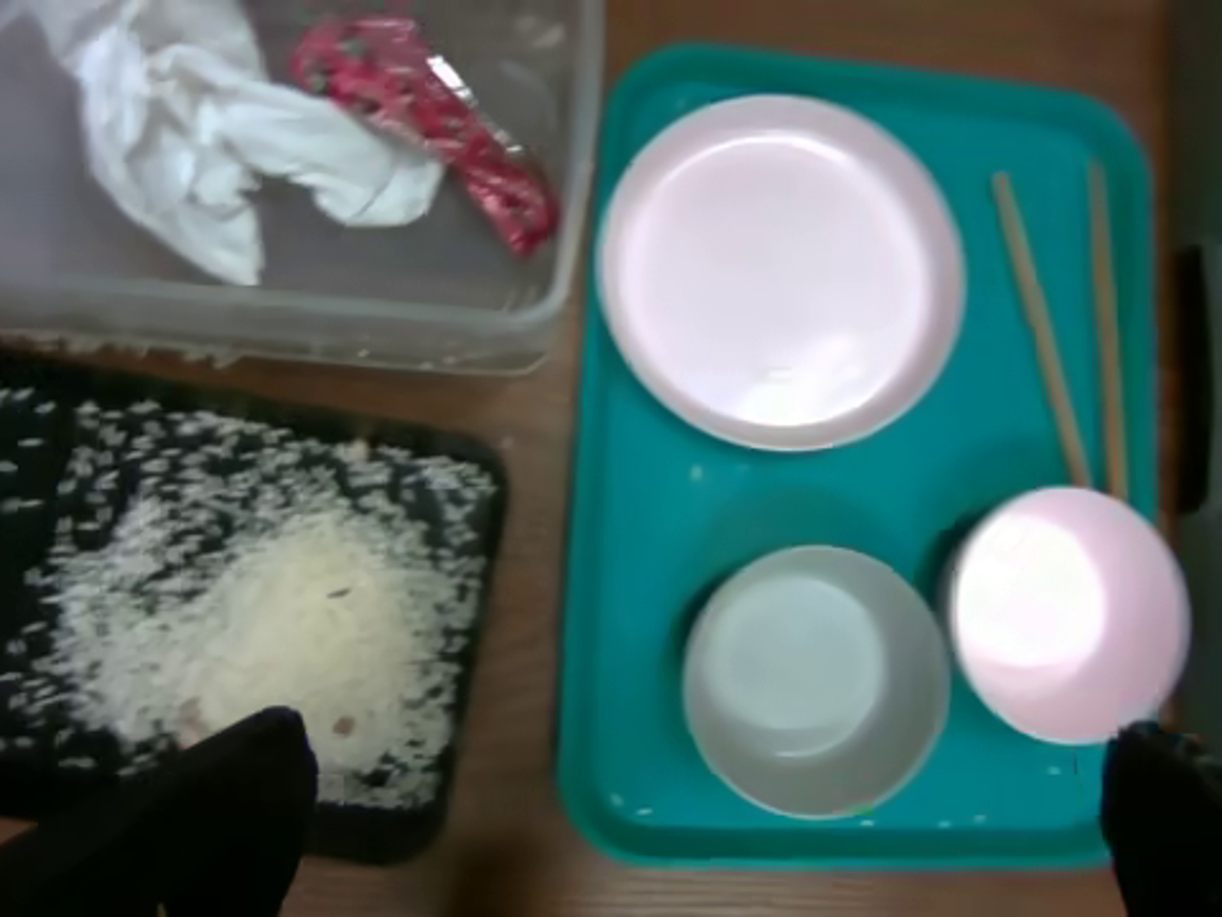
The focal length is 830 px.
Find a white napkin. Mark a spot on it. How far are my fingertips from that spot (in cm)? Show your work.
Where the fingertips would meet: pixel (704, 754), depth ≈ 9.5 cm
White napkin: pixel (192, 126), depth ≈ 35.8 cm
Forward = object depth - fingertip depth = 35.8 - 9.5 = 26.3 cm
Right of the fingertips ≈ -22.7 cm
Down from the fingertips ≈ -18.0 cm
Straight-line distance = √(forward² + right² + down²) = √(26.3² + (-22.7)² + (-18.0)²) = 39.1 cm
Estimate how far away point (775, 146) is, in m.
0.43
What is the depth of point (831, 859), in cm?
39.8
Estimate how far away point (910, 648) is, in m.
0.40
